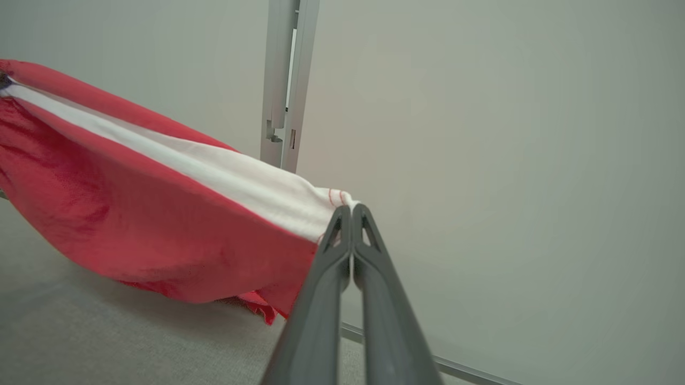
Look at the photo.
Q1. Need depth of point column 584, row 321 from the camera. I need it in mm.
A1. Roughly 471 mm

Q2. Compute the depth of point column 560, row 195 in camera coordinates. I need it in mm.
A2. Roughly 402 mm

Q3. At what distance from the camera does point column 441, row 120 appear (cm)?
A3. Roughly 40.3 cm

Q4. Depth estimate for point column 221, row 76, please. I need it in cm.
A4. Roughly 46.4 cm

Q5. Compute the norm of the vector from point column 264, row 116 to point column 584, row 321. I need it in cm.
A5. Roughly 69.8 cm

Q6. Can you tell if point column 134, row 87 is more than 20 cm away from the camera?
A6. Yes

